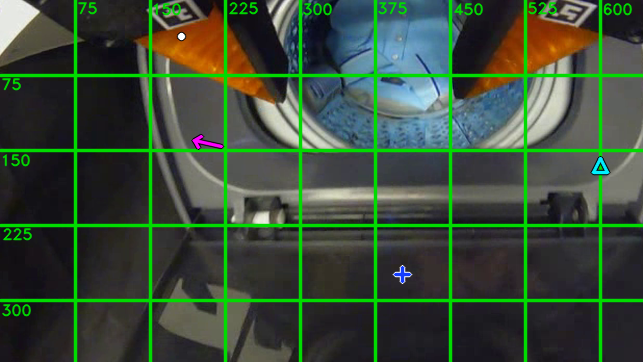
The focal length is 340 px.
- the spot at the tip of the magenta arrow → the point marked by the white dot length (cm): 15
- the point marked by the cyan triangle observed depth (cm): 18
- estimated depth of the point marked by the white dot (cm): 10
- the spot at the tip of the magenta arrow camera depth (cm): 24
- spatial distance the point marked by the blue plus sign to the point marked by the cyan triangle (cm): 17
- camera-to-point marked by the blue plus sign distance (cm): 19
